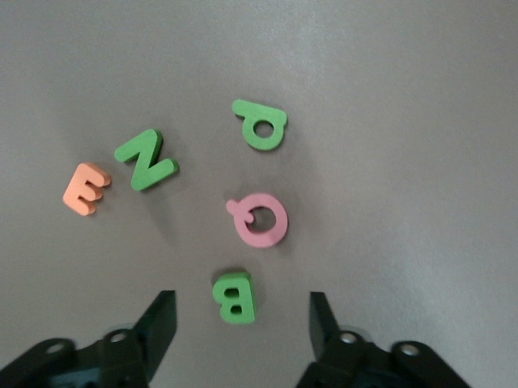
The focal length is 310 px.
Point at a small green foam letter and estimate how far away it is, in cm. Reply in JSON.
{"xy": [232, 290], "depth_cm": 20.5}
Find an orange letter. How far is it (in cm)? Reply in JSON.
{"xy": [83, 190], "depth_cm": 20.2}
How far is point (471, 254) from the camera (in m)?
0.182
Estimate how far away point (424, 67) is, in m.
0.169
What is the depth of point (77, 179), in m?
0.201
